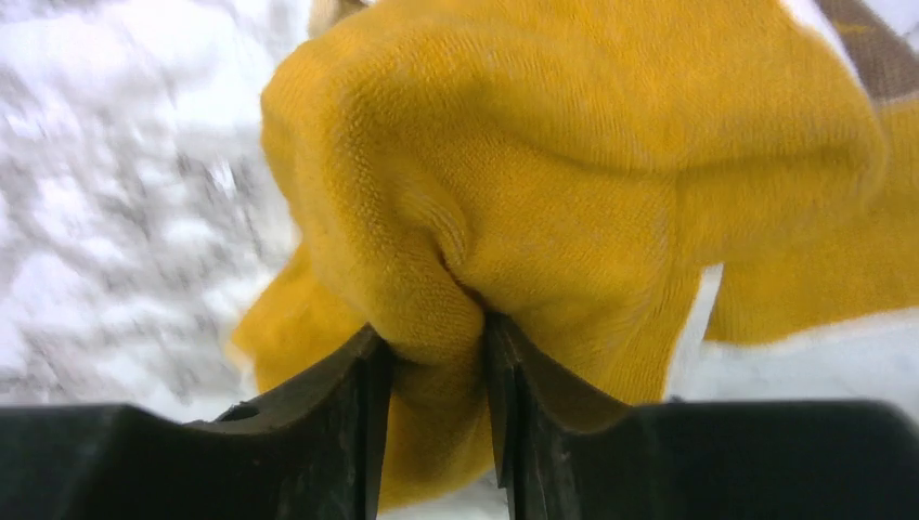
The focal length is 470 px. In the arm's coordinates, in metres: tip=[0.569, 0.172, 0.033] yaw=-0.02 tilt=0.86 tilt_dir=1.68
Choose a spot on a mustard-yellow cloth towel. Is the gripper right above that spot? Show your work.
Mustard-yellow cloth towel: at (538, 152)
Spot straight below the gripper: (441, 321)
Offset right in the picture: about 0.029 m
Offset up in the picture: about 0.049 m
Picture right, in the arm's axes = (cos(yaw), sin(yaw)) = (cos(-0.02), sin(-0.02)) = (1.000, -0.020)
Picture up, in the arm's axes = (-sin(yaw), cos(yaw)) = (0.020, 1.000)
Move = offset right * picture right + offset up * picture up = 0.029 * (1.000, -0.020) + 0.049 * (0.020, 1.000) = (0.030, 0.048) m
Goal = tip + move = (0.569, 0.172) + (0.030, 0.048) = (0.599, 0.220) m
Distance to move = sqrt(0.030^2 + 0.048^2) = 0.057 m
Lined up (within 0.02 m)? 0.057 >= 0.02, so no
